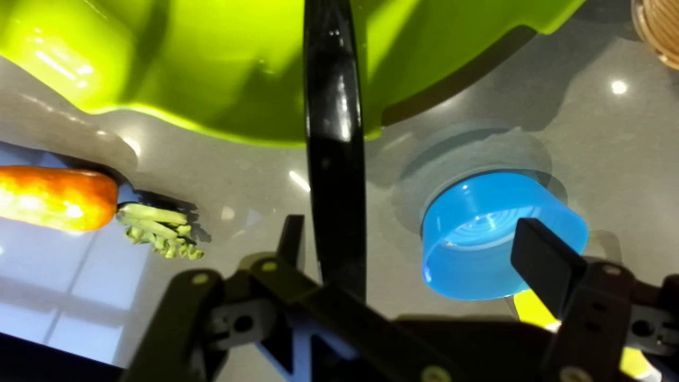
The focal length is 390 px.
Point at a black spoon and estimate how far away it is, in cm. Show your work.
Position in the image: (337, 159)
Edges: (307, 153), (364, 149)
Span in pixels = √((364 − 307)² + (153 − 149)²) = 57 px
Actual span ≈ 1.8 cm
Distance = focal length × actual span ÷ span in pixels = 390 × 1.8 ÷ 57 = 12.3 cm
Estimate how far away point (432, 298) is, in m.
0.43
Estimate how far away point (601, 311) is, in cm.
9.1
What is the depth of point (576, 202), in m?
0.33
